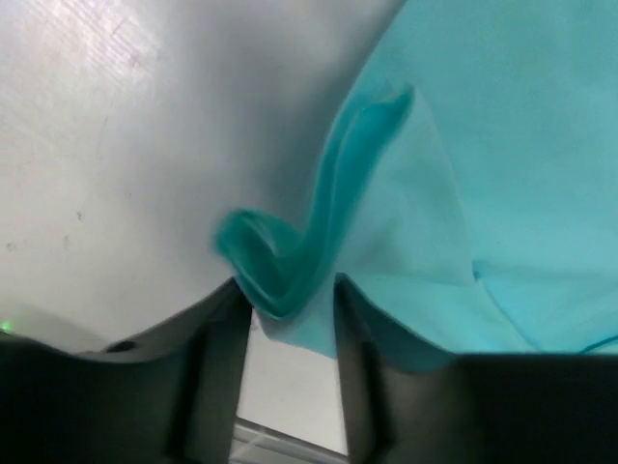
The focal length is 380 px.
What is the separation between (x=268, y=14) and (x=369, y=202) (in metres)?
0.088

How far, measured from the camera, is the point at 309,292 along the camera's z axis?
0.501 feet

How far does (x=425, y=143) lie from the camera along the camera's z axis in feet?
0.551

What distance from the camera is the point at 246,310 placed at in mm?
130

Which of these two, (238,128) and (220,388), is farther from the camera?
(238,128)

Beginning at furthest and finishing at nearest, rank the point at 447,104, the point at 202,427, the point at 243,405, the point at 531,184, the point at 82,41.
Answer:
the point at 243,405 > the point at 531,184 > the point at 447,104 > the point at 82,41 > the point at 202,427

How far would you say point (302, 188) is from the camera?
0.609 feet

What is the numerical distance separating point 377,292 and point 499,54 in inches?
5.01

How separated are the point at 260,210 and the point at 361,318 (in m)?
0.108

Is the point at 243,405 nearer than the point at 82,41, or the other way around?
the point at 82,41

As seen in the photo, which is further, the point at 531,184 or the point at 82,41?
the point at 531,184

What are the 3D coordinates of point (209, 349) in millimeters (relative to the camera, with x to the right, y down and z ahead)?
(-22, 25, 83)

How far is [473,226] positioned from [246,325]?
0.134 metres

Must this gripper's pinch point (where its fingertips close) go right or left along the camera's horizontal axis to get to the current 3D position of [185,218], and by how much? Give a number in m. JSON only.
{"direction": "left", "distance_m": 0.054}

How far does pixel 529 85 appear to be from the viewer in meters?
0.165

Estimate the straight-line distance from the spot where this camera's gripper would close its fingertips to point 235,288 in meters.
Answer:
0.034

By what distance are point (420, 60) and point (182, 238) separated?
137mm

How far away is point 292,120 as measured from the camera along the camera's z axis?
0.168 metres

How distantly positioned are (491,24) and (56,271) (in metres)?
0.228

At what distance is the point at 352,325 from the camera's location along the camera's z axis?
93 millimetres

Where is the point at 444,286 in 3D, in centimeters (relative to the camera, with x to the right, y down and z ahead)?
(8.0, 3.0, 21.9)

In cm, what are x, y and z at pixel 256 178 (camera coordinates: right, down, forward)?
(-2.4, -2.7, 18.1)

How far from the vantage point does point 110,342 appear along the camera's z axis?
0.222 m

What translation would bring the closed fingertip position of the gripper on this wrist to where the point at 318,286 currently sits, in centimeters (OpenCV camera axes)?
(1.0, 0.5, 1.4)

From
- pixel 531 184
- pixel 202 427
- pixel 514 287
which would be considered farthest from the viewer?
pixel 514 287

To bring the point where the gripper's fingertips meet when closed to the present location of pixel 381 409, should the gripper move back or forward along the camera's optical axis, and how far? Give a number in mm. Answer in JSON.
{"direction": "back", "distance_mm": 95}

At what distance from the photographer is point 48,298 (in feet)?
0.643
